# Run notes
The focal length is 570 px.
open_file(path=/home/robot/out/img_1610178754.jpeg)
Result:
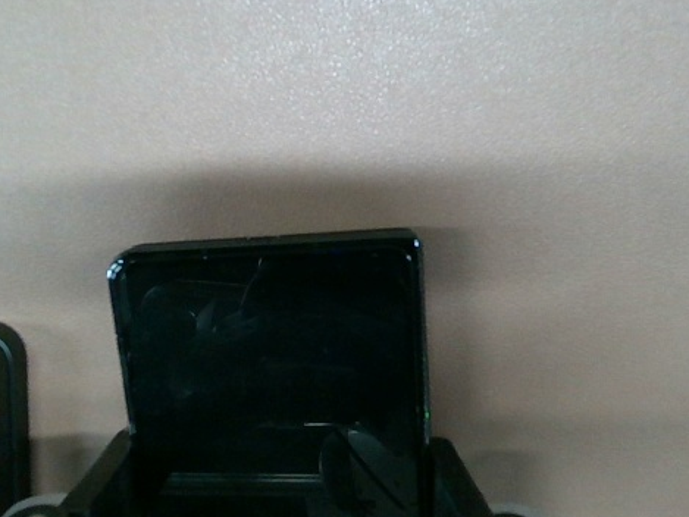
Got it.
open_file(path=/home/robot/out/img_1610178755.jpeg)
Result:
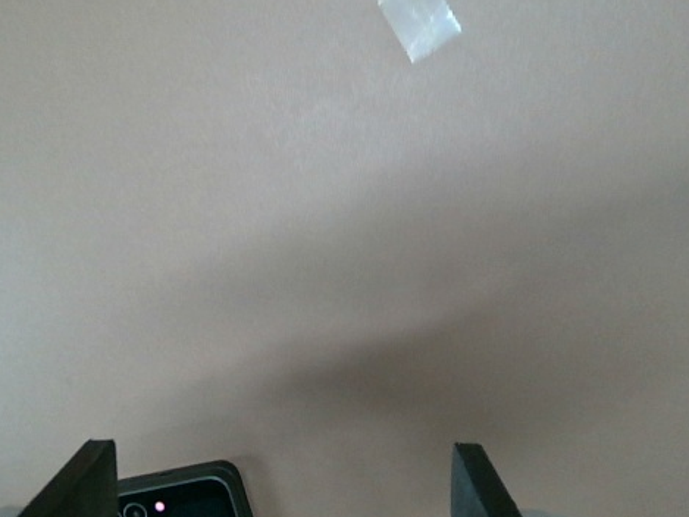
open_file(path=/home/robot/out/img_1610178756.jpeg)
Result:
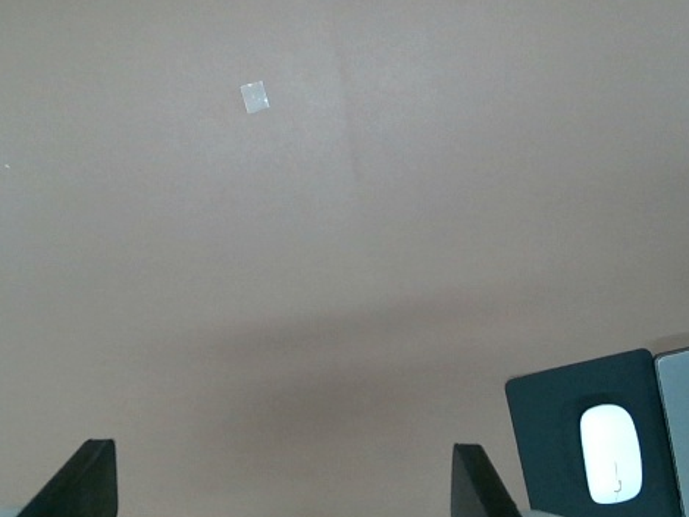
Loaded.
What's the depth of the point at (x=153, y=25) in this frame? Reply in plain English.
I'd say 57.8 centimetres.
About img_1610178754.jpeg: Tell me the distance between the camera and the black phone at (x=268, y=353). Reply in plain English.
Approximately 12.9 centimetres.
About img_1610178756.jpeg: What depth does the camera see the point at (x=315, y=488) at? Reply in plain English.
I'd estimate 64.8 centimetres.
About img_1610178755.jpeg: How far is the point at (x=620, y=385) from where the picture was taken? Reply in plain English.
The depth is 25.5 centimetres.
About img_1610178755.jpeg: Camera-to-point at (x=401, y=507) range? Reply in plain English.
Close to 27.3 centimetres.
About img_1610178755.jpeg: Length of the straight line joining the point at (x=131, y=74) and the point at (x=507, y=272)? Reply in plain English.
Estimated: 18.8 centimetres.
